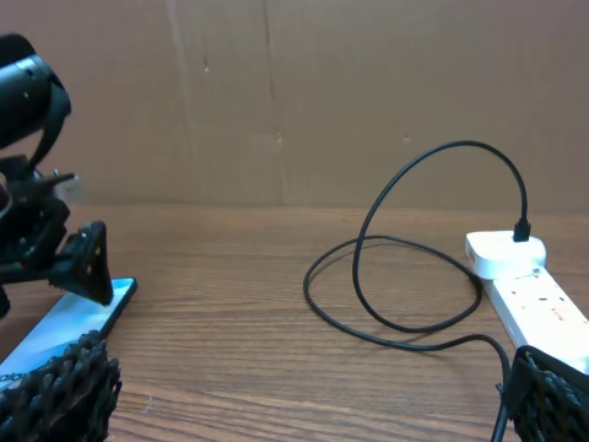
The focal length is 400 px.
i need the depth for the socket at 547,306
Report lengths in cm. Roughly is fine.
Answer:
I'd say 34 centimeters.
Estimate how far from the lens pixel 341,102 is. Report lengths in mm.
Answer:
Roughly 569 millimeters.
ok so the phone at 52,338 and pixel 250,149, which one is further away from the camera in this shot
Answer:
It's pixel 250,149.
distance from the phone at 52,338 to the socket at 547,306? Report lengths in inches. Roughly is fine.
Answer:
Approximately 18 inches.
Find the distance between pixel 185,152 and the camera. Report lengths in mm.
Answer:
Roughly 662 millimeters.
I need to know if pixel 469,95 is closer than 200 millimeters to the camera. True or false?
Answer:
false
